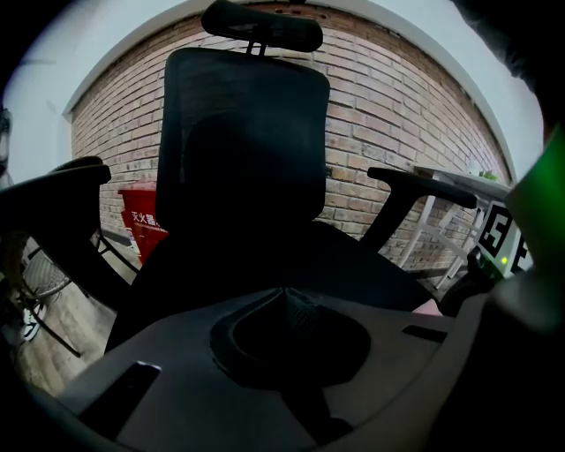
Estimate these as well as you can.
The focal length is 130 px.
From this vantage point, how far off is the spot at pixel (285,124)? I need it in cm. Roughly 32.0 centimeters
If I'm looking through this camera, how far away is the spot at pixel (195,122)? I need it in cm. Roughly 24.4 centimeters
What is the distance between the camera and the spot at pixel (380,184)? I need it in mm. Roughly 515 millimeters
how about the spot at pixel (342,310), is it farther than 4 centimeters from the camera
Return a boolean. True
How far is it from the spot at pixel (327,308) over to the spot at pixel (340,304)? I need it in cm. Roughly 1.0 centimeters
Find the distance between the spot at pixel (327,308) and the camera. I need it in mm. Roughly 66 millimeters
